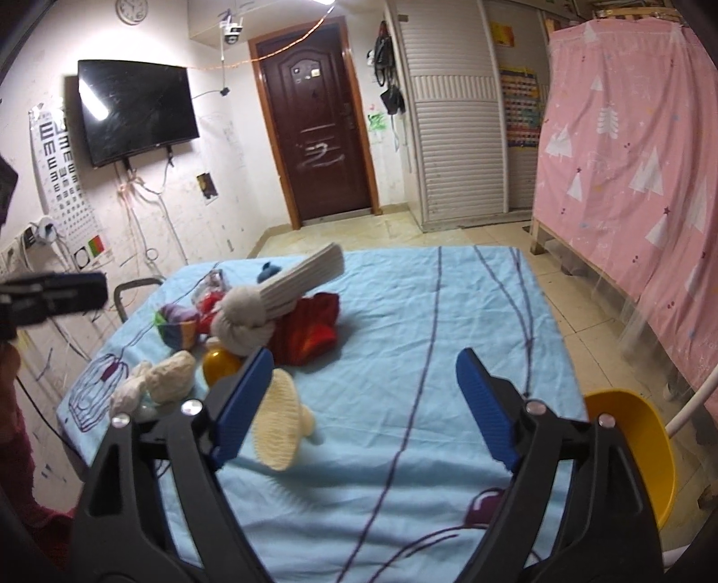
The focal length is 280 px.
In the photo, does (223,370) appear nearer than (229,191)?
Yes

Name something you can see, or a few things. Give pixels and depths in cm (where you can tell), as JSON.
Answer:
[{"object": "yellow bin", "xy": [637, 440]}, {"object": "TV", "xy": [135, 108]}, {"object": "brown door", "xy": [319, 135], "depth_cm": 233.0}, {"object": "pink curtain", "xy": [628, 157]}, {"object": "pale yellow brush", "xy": [276, 426], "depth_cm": 13.6}]

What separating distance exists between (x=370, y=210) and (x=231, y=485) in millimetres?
2711

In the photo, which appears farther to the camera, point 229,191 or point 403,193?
point 403,193

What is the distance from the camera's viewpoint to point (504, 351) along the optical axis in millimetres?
197

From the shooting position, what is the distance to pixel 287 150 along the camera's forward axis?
92.73 inches

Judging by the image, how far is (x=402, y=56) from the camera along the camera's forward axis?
1.414m

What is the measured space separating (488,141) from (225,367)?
2189 millimetres

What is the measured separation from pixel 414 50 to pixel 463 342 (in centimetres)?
204.4

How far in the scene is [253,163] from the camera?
7.673ft

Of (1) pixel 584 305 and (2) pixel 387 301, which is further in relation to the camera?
(1) pixel 584 305

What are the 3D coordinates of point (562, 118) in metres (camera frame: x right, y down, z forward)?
(1.106, -0.916, 1.035)

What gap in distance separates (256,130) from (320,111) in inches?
24.77

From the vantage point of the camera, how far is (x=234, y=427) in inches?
2.84

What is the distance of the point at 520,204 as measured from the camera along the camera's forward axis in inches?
80.91

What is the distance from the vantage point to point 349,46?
69.37 inches

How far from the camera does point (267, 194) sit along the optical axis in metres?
2.528

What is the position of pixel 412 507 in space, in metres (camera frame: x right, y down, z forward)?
(0.027, 0.124, 0.113)
